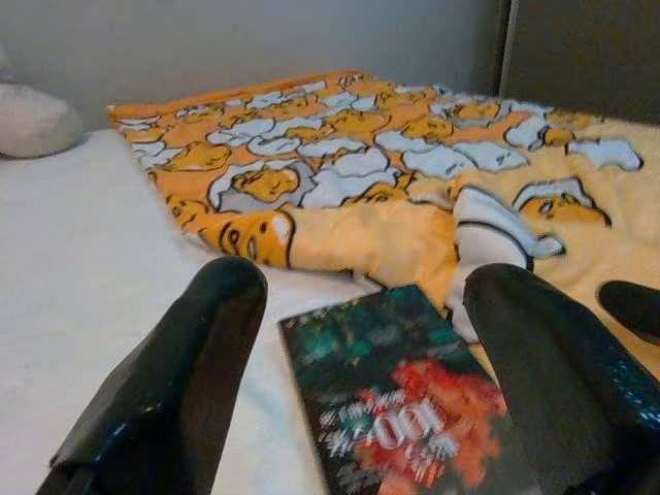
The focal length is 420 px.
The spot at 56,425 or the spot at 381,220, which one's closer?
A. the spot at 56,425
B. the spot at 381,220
A
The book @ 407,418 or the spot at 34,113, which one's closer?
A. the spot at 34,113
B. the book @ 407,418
B
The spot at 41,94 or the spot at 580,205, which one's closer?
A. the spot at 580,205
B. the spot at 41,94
A
